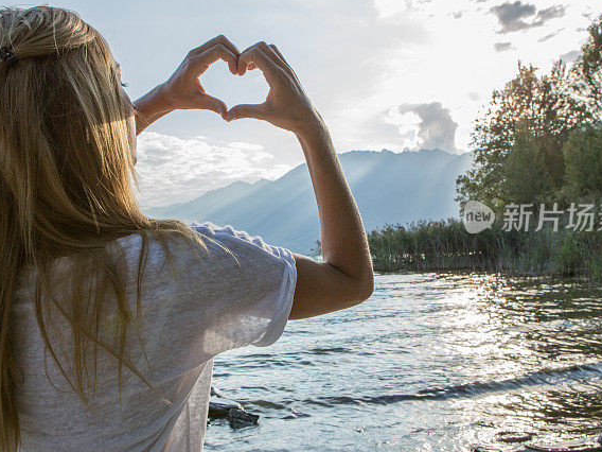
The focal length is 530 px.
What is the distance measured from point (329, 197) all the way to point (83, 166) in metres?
0.50

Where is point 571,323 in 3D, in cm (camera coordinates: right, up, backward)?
(404, -145, -814)

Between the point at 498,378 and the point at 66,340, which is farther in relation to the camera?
the point at 498,378

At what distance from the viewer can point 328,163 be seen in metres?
1.16

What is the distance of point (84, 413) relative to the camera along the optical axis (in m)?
1.00

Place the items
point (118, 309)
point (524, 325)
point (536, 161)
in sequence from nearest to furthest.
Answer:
point (118, 309) → point (524, 325) → point (536, 161)

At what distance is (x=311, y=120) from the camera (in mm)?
1189

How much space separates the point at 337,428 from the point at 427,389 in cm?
129

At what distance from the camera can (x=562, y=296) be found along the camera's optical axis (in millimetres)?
11456

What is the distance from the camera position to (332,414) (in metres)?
4.29

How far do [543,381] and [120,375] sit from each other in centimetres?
506

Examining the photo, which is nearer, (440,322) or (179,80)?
(179,80)

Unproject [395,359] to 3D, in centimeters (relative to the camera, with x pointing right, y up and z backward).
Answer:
(110, -155, -624)

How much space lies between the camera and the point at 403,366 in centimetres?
586

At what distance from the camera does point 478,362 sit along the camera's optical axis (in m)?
5.93

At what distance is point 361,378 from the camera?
5394 millimetres

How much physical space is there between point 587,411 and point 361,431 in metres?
1.81

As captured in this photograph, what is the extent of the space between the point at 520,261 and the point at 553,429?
50.9 feet

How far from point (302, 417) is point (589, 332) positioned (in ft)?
16.3

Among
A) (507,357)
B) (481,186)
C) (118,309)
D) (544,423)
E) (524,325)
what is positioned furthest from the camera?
(481,186)

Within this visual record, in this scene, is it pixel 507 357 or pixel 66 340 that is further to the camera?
pixel 507 357

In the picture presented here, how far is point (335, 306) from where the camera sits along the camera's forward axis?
1.10 meters

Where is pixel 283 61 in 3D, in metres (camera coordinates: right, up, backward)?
(-0.04, 0.38, -1.21)
